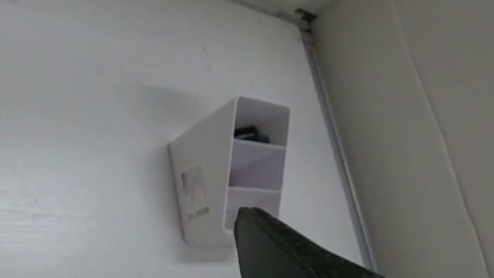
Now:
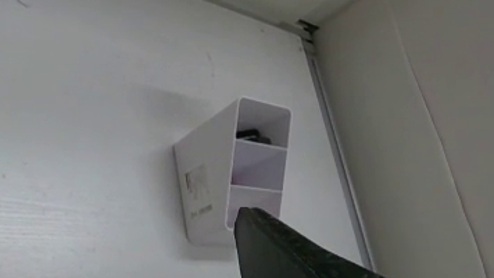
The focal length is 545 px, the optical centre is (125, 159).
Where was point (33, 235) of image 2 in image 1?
[25, 243]
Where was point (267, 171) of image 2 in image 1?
[265, 171]
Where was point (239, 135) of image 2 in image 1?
[237, 134]
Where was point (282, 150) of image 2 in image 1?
[281, 149]
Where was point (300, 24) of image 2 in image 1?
[298, 13]
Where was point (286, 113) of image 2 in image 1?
[285, 110]
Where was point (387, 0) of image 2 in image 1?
out of view
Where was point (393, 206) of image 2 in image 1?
[393, 201]
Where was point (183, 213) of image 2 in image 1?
[180, 215]
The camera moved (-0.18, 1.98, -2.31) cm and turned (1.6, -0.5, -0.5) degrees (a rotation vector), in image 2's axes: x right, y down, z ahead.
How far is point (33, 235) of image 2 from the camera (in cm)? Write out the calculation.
Same point in image 1: (25, 243)
Lens distortion: small
Without the rotation = (25, 243) rotated by (-1.6, 0.5, 0.5) degrees = (29, 258)
Disparity in y = 258 − 235 = 23 px
Pixels from centre = 258 − 159 = 99 px
Depth = (focal length × move down − pixels from centre × move ahead) / disparity = (545 × 1.98 − 99 × (-2.31)) / 23 = (1079.1 − (-228.69)) / 23 = 1307.79 / 23 = 56.9 cm
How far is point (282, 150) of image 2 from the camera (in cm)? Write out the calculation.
Same point in image 1: (281, 149)
Lens distortion: small
Without the rotation = (281, 149) rotated by (-1.6, 0.5, 0.5) degrees = (286, 166)
Disparity in y = 166 − 150 = 16 px
Pixels from centre = 166 − 159 = 7 px
Depth = (focal length × move down − pixels from centre × move ahead) / disparity = (545 × 1.98 − 7 × (-2.31)) / 16 = (1079.1 − (-16.17)) / 16 = 1095.27 / 16 = 68.5 cm
